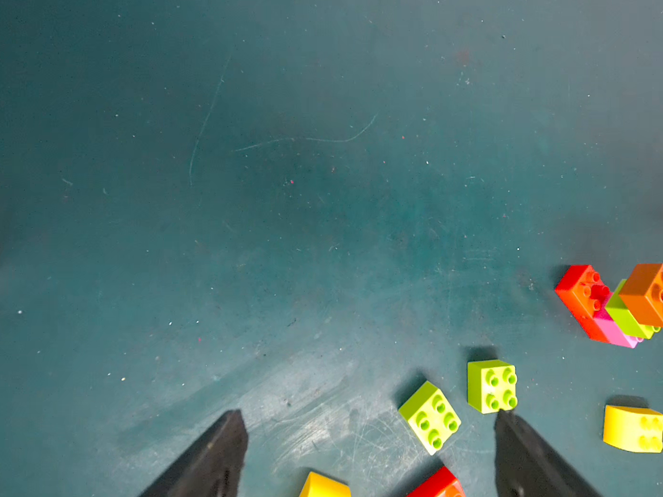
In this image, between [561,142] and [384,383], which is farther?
[561,142]

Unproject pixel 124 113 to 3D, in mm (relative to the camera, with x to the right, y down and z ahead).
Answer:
(-125, -78, 217)

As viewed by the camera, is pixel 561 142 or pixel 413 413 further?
pixel 561 142

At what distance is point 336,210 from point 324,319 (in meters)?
0.074

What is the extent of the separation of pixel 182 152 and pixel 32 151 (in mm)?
76

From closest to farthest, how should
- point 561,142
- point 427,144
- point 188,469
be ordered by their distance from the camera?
point 188,469
point 427,144
point 561,142

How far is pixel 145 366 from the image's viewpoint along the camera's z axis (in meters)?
0.209

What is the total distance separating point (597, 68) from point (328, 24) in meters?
0.269

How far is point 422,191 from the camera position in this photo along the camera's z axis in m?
0.247

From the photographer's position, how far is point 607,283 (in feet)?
0.897

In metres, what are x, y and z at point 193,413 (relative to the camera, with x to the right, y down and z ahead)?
(-0.084, 0.097, 0.212)

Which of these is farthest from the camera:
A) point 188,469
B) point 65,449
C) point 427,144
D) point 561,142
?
point 561,142

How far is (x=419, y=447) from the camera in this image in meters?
0.236

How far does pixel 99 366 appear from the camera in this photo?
8.10 inches

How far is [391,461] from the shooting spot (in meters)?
0.231

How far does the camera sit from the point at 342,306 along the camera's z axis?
23.1cm

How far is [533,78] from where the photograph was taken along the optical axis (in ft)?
0.889

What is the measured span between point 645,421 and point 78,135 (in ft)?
1.580

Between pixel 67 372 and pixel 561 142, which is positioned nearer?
pixel 67 372

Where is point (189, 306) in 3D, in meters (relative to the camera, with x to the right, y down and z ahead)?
(-0.087, 0.034, 0.216)

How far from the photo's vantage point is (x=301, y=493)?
0.217 m

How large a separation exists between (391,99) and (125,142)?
18.2 cm

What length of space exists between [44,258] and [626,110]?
19.26 inches
